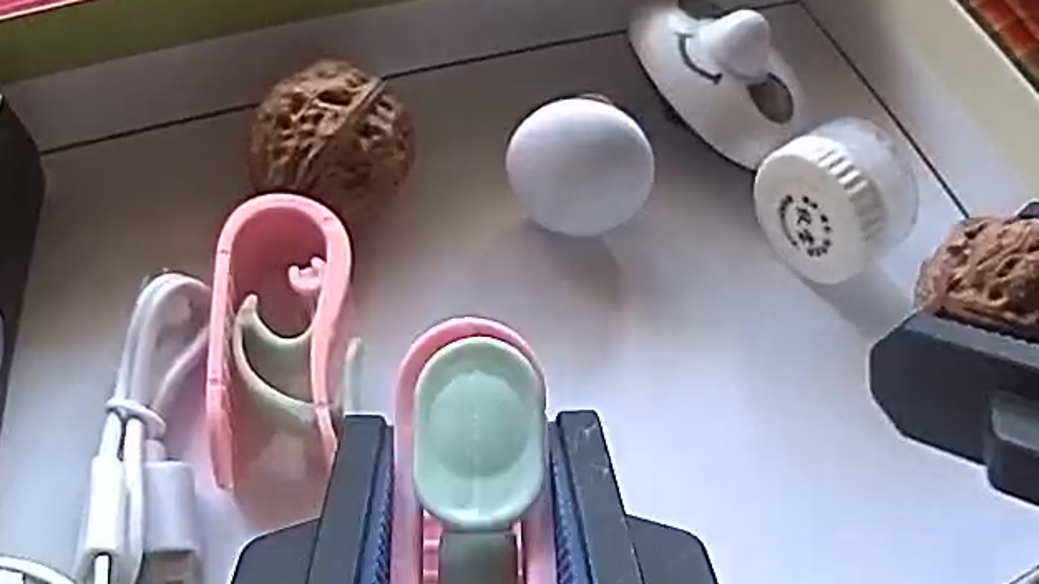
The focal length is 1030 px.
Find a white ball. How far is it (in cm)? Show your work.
Location: (580, 160)
Edge pixels: (507, 166), (654, 166)
Size in pixels = 654 − 507 = 147 px
Physical size ≈ 2.6 cm
Distance from the camera = focal length × physical size / size in pixels = 1030 × 2.6 / 147 = 18.2 cm
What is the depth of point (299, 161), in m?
0.165
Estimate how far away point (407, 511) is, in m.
0.104
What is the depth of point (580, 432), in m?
0.110
